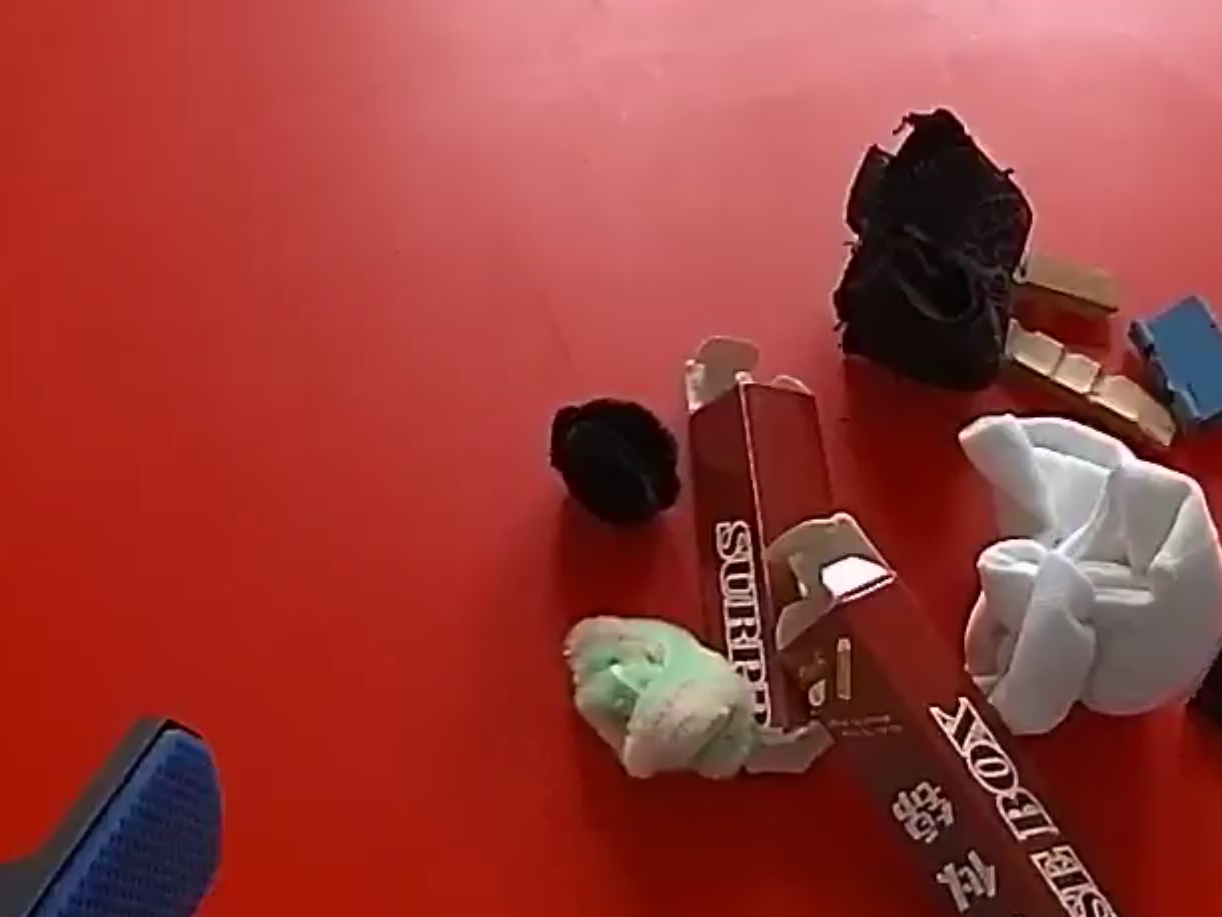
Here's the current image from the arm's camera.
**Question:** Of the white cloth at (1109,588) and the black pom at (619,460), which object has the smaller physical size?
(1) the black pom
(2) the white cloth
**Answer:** 1

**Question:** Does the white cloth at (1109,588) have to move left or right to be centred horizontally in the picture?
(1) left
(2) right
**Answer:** 1

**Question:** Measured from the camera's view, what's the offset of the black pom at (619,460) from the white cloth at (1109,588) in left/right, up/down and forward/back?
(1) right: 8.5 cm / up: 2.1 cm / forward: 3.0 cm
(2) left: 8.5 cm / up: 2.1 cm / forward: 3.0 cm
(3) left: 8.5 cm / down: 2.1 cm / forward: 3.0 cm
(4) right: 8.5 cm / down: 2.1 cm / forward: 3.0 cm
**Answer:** 2

